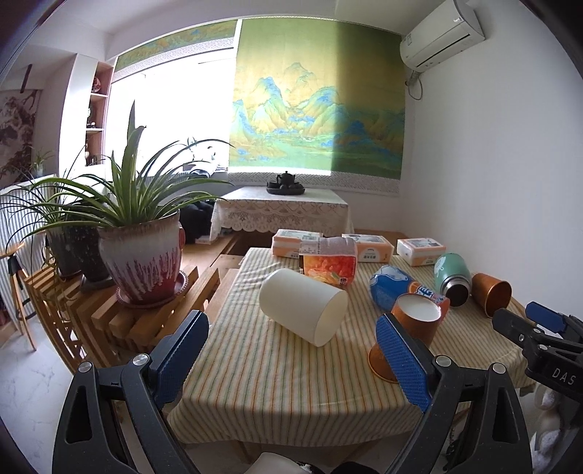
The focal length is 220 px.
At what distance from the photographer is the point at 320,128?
5.296 ft

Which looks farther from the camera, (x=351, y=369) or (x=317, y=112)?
(x=317, y=112)

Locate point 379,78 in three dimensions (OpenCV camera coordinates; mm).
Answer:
(739, -1456, 1403)

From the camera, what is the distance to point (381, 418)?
17.4 cm

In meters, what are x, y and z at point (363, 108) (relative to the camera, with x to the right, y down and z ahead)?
(0.574, -1.151, 1.526)

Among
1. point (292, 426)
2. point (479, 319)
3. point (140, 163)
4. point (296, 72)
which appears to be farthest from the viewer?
point (140, 163)

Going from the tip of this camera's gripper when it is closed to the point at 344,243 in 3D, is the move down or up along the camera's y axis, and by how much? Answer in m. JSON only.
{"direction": "up", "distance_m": 0.043}

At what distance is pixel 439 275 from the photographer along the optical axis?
356 millimetres

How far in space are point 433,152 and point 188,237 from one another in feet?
6.067

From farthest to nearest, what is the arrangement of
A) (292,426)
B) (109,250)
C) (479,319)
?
(479,319), (109,250), (292,426)

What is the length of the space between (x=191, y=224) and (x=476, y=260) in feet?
5.714

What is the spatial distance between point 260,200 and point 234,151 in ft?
2.753

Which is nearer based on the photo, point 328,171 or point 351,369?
point 351,369

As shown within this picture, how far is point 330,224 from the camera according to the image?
117.5cm

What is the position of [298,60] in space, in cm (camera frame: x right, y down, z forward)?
(4.6, -155.7, 137.3)

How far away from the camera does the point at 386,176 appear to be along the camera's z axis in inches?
68.47

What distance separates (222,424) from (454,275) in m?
0.407

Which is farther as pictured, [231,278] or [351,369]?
[231,278]

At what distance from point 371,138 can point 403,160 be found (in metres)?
0.345

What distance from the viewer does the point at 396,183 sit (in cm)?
175.8

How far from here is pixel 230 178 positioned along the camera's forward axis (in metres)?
1.761

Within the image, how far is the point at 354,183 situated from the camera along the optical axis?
1774 mm

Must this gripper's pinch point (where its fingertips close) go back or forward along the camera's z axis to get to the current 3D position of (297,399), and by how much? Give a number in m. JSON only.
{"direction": "forward", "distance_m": 0.057}

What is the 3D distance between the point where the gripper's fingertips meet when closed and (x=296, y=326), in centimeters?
13.1

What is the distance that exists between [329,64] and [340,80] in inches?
6.91

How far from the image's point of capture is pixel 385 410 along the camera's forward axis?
0.172m

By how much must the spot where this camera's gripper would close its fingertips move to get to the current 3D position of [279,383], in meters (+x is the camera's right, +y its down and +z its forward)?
(-0.014, 0.107, 0.076)
